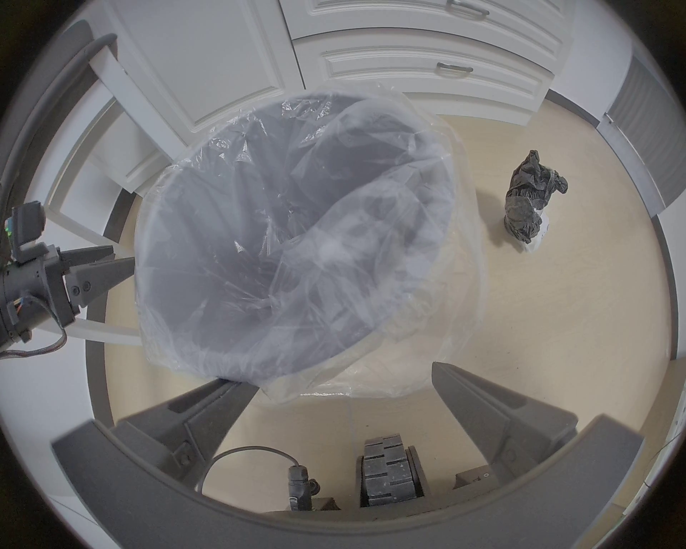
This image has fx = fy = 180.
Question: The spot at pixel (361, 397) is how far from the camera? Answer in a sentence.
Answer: The z-distance from the camera to the spot at pixel (361, 397) is 26.1 cm.

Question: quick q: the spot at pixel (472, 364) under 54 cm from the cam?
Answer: yep

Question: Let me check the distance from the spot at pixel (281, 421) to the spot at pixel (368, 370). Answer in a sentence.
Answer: The straight-line distance between the spot at pixel (281, 421) and the spot at pixel (368, 370) is 18.1 cm.

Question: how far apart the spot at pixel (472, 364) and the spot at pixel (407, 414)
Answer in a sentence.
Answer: The actual distance between the spot at pixel (472, 364) and the spot at pixel (407, 414) is close to 13.4 cm.

